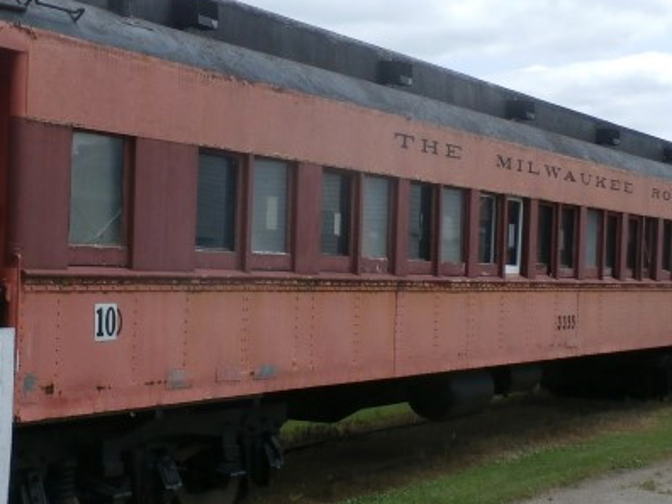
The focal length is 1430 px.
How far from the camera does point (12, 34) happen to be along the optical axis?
711cm

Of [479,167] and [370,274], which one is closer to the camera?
[370,274]

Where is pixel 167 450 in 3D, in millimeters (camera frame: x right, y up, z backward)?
(-1074, -1264, -9018)

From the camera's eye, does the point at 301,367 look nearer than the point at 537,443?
Yes

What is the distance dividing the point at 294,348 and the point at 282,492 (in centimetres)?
170

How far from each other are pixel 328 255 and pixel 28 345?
11.2 ft

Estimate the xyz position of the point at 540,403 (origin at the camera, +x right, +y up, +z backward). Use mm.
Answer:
(2695, -2005, -19283)

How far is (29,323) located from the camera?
7192mm

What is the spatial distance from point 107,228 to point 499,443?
777 cm

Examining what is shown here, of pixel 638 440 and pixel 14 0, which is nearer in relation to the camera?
pixel 14 0

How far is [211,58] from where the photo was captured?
9113 mm

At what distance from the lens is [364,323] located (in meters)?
10.6

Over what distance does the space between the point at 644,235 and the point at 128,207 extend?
1067 centimetres

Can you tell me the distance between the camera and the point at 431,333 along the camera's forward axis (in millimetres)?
11768

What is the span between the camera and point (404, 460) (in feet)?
43.6

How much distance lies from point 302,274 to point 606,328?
7.06m

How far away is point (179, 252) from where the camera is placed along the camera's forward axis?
8480 mm

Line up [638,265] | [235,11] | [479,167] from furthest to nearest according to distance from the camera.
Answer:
[638,265] > [479,167] > [235,11]

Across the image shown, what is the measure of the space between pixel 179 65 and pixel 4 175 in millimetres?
1731

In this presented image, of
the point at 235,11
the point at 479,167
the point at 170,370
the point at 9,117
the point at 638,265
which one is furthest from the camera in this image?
the point at 638,265

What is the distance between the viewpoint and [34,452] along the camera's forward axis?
25.3 feet

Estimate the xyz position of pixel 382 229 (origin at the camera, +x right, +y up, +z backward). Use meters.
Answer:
(0.35, 0.17, -11.05)

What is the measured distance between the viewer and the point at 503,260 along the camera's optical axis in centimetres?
1333
